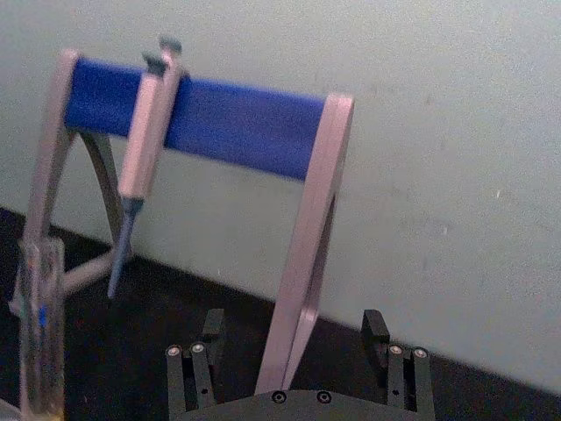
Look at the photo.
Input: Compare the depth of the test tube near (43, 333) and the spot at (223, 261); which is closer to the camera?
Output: Closer: the test tube near (43, 333)
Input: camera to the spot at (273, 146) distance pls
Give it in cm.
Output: Maybe 28.4 cm.
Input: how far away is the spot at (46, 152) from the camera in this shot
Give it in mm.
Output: 342 mm, roughly.
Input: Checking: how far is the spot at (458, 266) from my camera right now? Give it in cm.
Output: It's about 38.1 cm away.
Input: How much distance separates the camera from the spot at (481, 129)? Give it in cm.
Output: Approximately 33.8 cm.
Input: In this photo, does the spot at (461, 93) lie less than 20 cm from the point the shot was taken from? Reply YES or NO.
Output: NO
